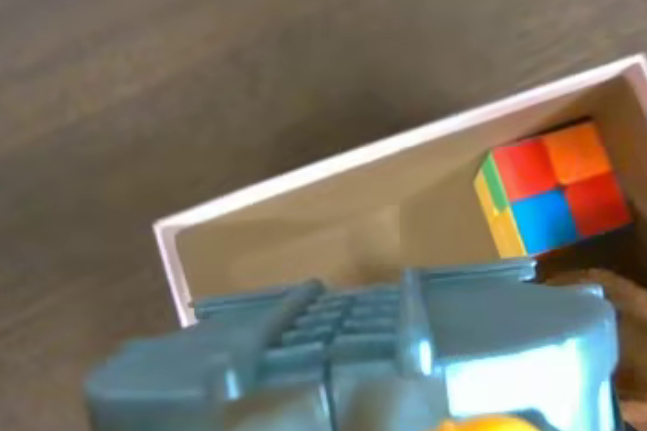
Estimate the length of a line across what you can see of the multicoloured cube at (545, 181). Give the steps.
True size ≈ 4.8 cm
Opposite edges: (531, 138), (566, 243)
Apparent size = √((566 − 531)² + (243 − 138)²) = 111 px
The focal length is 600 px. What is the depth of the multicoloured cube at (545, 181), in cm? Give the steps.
Distance = focal length × true size ÷ apparent size = 600 × 4.8 ÷ 111 = 25.9 cm
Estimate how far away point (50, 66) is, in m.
0.318
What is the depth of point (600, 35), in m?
0.328
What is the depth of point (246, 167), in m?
0.311
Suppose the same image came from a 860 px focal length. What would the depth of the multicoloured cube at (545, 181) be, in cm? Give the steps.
Distance = focal length × true size ÷ apparent size = 860 × 4.8 ÷ 111 = 37.2 cm
